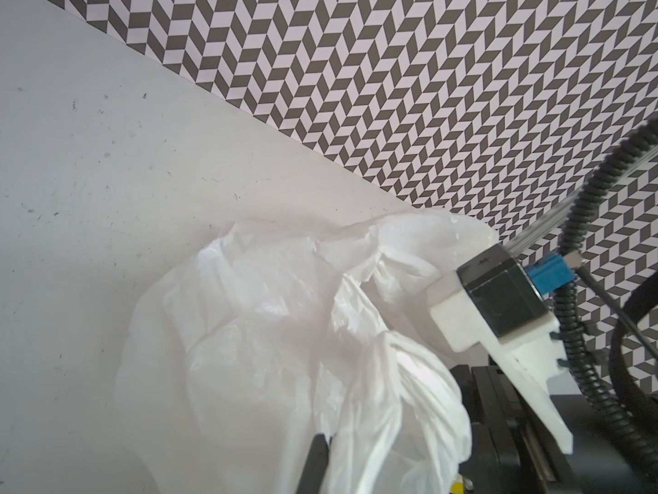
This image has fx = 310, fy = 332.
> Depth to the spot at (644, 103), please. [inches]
Approximately 26.1 in.
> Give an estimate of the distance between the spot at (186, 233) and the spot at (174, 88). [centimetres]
Approximately 25.9 cm.
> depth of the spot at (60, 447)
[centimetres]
Approximately 16.0 cm.
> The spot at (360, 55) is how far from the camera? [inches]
Approximately 20.8 in.
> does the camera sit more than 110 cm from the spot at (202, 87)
Nope.
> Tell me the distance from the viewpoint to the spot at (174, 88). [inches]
Approximately 17.7 in.
